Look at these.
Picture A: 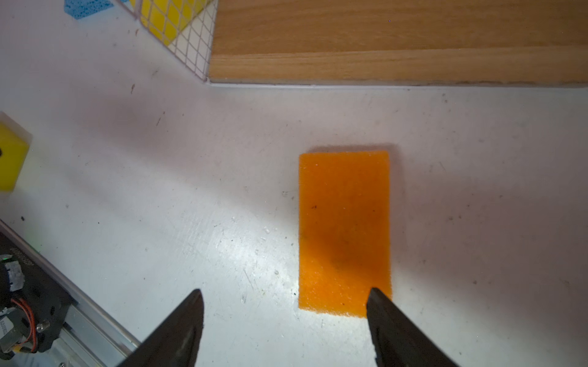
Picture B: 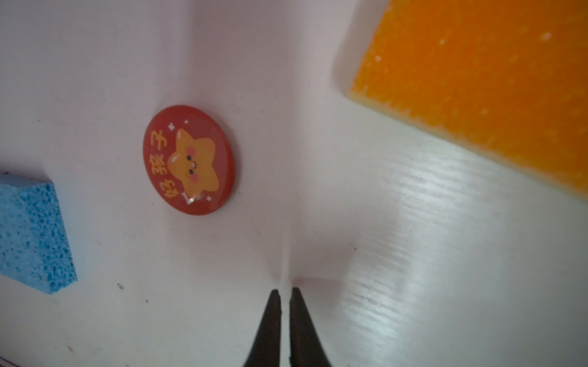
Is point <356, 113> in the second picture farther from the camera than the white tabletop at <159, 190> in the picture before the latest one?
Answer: no
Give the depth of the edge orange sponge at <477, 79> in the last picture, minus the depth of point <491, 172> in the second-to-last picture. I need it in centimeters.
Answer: -9.9 cm
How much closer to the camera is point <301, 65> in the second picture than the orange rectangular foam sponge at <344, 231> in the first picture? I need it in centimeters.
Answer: 8.1 cm
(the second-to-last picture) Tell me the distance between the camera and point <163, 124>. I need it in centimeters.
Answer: 22.8 cm
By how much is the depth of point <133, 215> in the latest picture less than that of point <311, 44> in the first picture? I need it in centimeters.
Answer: 4.9 cm
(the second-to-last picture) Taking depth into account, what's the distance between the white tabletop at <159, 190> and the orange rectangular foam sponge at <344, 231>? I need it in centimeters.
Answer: 19.6 cm
